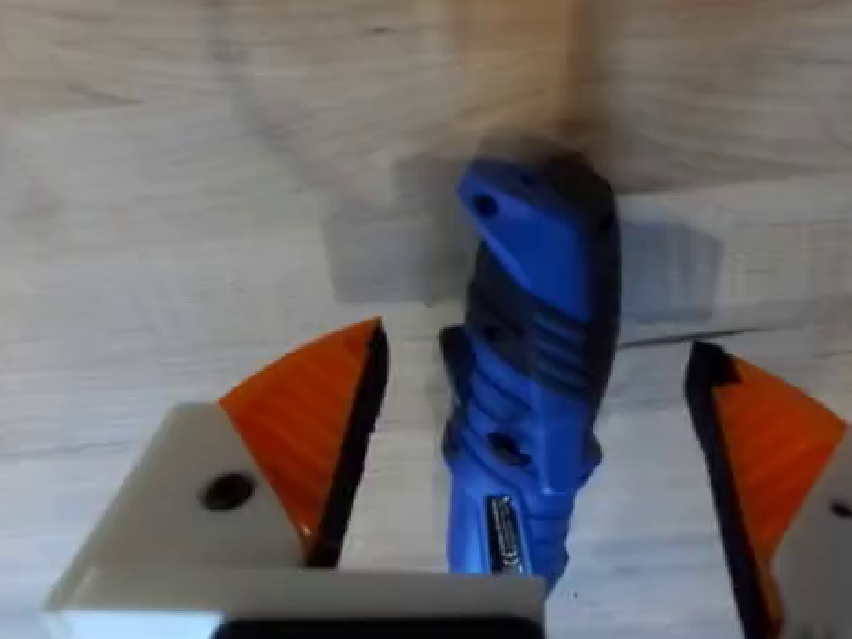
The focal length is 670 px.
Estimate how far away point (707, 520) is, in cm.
29.7
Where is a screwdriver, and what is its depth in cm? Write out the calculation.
Location: (529, 375)
Opposite edges: (444, 358), (608, 379)
Size in the image = sqrt((608 - 444)^2 + (379 - 358)^2) = 165 px
Physical size: about 5.2 cm
Distance = focal length * physical size / size in the image = 670 * 5.2 / 165 = 21.1 cm
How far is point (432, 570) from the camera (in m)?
0.321
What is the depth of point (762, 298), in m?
0.231
